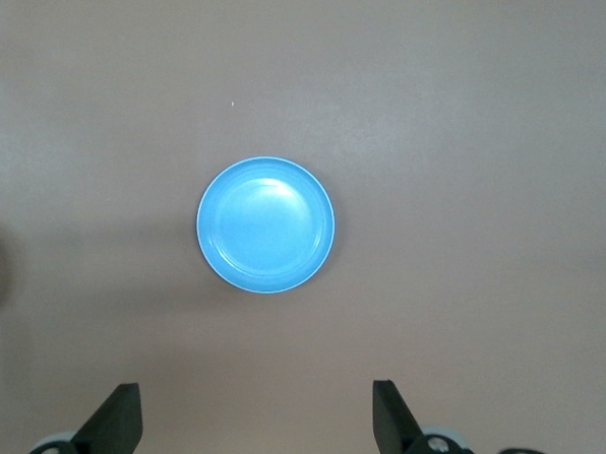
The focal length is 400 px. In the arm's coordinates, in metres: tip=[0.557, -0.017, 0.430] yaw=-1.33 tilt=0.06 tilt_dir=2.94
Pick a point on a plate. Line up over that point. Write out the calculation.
Plate: at (265, 224)
Where the gripper would land: (279, 238)
Error right in the image: about -0.020 m
Error up in the image: about 0.019 m
Image right, in the arm's axes = (cos(yaw), sin(yaw)) = (cos(-1.33), sin(-1.33)) = (0.238, -0.971)
Image up, in the arm's axes = (-sin(yaw), cos(yaw)) = (0.971, 0.238)
Move = error right * image right + error up * image up = -0.020 * (0.238, -0.971) + 0.019 * (0.971, 0.238) = (0.014, 0.024) m
New position = tip + move = (0.557, -0.017) + (0.014, 0.024) = (0.571, 0.007) m
Distance to move = sqrt(0.014^2 + 0.024^2) = 0.028 m
Lined up already (within 0.02 m)? 0.028 >= 0.02, so no
